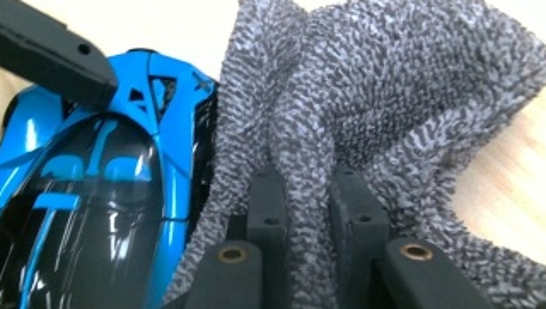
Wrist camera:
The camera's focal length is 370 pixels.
- At what distance from the camera does the grey knobbly cloth at column 388, row 81 appear?
- 0.086m
- How far into the scene is pixel column 362, row 284, counting from the camera?
- 0.068m
- How distant is the grey knobbly cloth at column 388, row 81 from pixel column 306, row 306?
- 0.052m
- In this picture, how far from the camera is pixel column 406, row 81?
- 0.086m
- Which one is more in the foreground, pixel column 367, row 12 or pixel column 284, row 250?
- pixel column 284, row 250
- Estimate the true distance between pixel column 362, row 284 and pixel column 511, row 57.
- 0.061m
